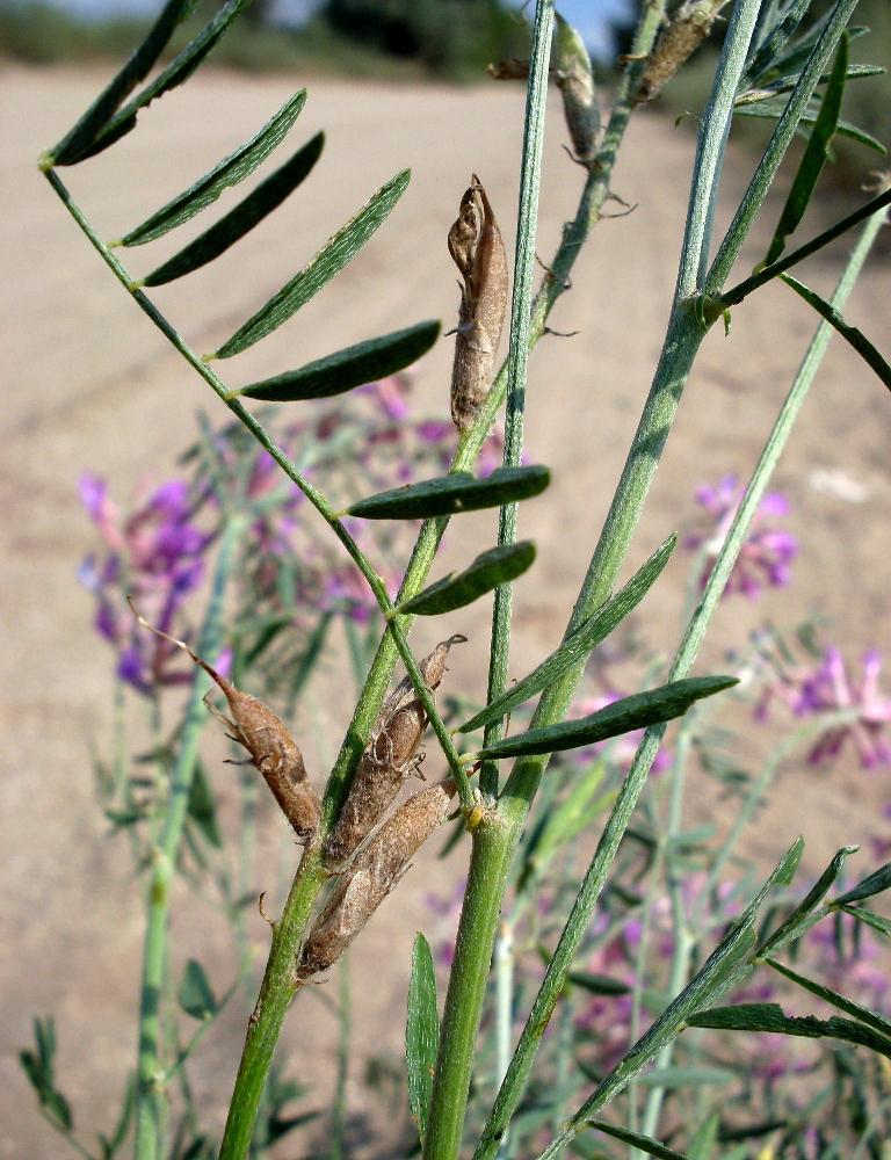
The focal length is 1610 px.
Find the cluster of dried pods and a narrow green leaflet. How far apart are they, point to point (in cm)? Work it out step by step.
Cluster of dried pods: at (357, 807), depth ≈ 10.5 cm
Narrow green leaflet: at (613, 718), depth ≈ 10.0 cm
Offset in the image plane ≈ 1.7 cm
Depth offset = 10.5 − 10.0 = 0.5 cm
Total distance = √(offset in the image plane² + depth offset²) = √(1.7² + 0.5²) = 1.8 cm
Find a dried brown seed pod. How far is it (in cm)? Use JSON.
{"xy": [477, 302], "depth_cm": 11.3}
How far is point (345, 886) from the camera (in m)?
0.11
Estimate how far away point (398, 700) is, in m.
0.11
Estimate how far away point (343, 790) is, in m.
0.11
